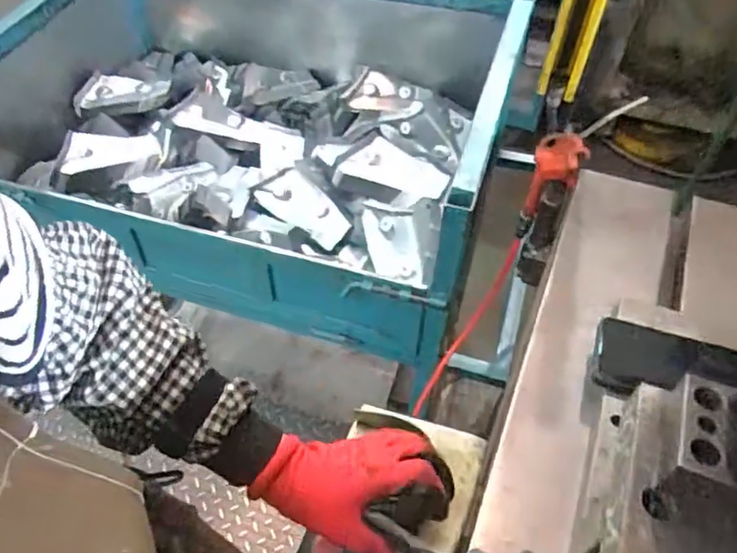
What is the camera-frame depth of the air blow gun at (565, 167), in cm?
86.0
